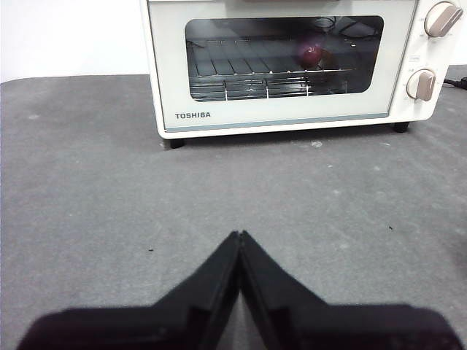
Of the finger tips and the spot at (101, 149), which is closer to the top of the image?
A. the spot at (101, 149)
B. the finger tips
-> A. the spot at (101, 149)
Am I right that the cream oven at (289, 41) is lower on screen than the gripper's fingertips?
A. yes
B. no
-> B. no
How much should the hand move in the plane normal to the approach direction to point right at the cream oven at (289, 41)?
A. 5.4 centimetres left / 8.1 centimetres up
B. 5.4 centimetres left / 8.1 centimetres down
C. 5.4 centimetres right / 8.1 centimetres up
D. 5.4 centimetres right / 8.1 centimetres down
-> C. 5.4 centimetres right / 8.1 centimetres up
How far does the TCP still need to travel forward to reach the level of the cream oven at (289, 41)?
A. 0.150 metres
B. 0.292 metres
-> B. 0.292 metres
